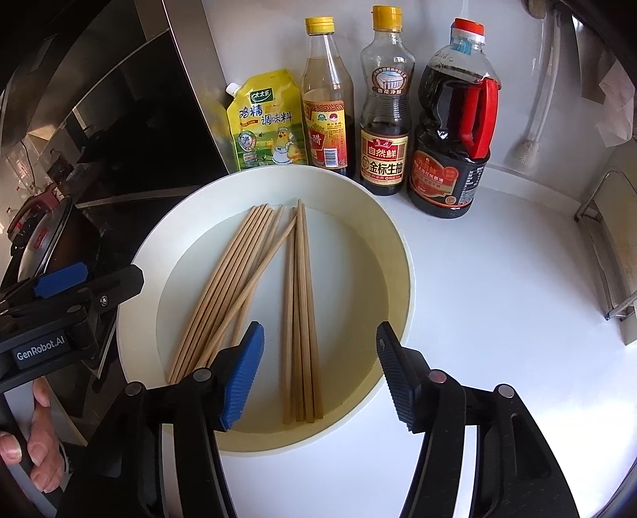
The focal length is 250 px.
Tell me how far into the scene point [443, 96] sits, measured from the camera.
176 millimetres
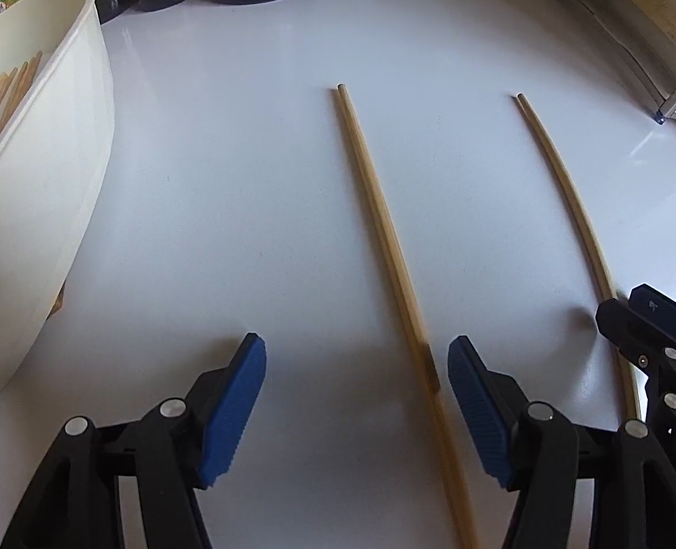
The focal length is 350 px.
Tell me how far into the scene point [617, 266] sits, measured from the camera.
143 millimetres
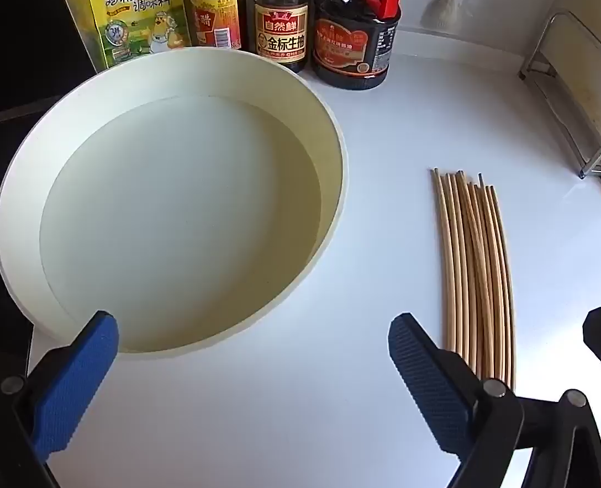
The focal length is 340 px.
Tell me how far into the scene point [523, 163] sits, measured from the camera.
355 millimetres
